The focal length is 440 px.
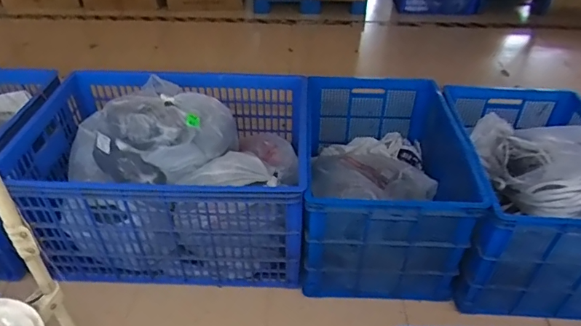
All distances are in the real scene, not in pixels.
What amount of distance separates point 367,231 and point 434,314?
0.474 meters

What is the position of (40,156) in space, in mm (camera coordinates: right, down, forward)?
(-931, -26, 1642)

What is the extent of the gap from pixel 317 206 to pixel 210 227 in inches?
14.80

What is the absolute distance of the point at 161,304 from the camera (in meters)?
1.714

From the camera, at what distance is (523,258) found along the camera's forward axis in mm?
1458

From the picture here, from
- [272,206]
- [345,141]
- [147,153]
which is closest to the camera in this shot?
[272,206]

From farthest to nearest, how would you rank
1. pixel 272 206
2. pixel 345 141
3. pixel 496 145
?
pixel 345 141 > pixel 496 145 > pixel 272 206

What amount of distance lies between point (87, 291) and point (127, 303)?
158 millimetres

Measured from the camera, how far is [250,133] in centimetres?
199.7

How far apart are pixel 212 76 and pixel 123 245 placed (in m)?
0.782

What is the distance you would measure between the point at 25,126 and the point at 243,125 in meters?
0.847

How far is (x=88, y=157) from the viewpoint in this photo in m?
1.688

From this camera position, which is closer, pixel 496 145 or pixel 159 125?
pixel 159 125

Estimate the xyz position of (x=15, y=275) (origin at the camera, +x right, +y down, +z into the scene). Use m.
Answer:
(-1.014, 0.415, 1.626)

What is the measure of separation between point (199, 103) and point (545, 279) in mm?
1366

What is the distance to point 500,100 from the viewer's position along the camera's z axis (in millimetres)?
2092

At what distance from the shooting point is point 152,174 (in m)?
1.602

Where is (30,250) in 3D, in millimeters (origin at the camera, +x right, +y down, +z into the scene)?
(-293, 99, 498)

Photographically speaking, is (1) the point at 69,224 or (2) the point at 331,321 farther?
(2) the point at 331,321

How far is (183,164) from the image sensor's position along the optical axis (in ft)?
5.469

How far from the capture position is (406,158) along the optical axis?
6.424 ft

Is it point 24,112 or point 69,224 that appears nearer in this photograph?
point 69,224

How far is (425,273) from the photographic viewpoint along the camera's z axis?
1.577 m
